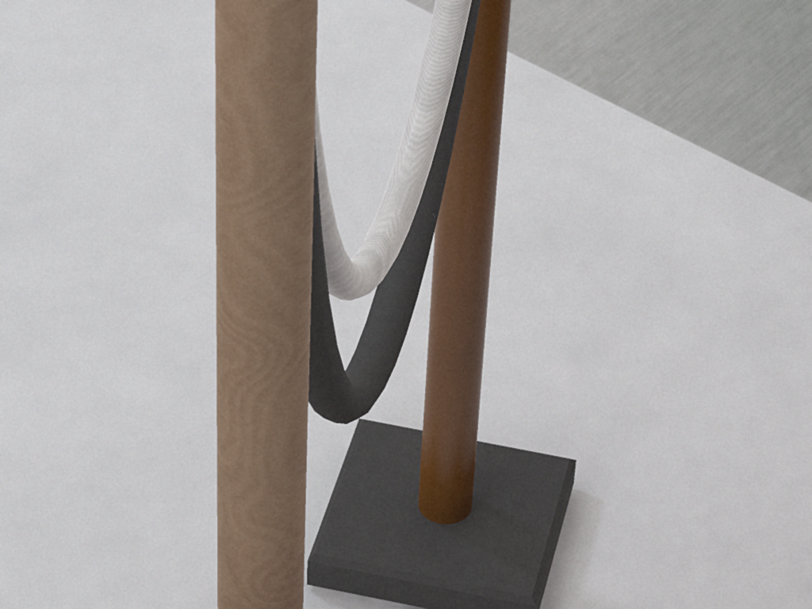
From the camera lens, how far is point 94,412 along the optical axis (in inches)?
39.03

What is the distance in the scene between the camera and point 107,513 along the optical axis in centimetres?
95.5

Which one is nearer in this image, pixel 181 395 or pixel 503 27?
pixel 503 27

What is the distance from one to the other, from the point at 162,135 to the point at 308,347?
0.53m

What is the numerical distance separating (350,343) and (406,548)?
0.12 metres

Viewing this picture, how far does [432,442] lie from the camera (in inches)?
36.04

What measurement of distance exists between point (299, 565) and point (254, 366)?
0.06 meters

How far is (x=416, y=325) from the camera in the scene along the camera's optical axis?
3.387ft

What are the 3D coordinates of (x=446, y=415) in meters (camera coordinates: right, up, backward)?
(0.013, -0.035, -0.905)

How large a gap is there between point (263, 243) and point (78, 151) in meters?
0.55

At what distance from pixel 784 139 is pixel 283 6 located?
186.9cm

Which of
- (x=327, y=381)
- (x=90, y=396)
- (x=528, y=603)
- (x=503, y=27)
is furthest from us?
(x=90, y=396)

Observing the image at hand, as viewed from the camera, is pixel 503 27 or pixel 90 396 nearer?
pixel 503 27

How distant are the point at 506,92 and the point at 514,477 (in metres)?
0.23

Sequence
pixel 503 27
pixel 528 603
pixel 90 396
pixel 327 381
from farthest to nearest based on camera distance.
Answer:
1. pixel 90 396
2. pixel 528 603
3. pixel 503 27
4. pixel 327 381

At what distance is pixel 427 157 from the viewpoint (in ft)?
2.44

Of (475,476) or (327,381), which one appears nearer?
(327,381)

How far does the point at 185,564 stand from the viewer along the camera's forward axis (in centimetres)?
93.9

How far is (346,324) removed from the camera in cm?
103.1

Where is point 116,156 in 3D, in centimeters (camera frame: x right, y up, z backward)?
(-11.1, 5.7, -109.9)

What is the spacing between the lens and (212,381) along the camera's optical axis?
1.01 meters

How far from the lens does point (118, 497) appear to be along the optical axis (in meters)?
0.96

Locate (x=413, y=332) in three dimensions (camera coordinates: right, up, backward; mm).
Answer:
(3, -10, -1029)
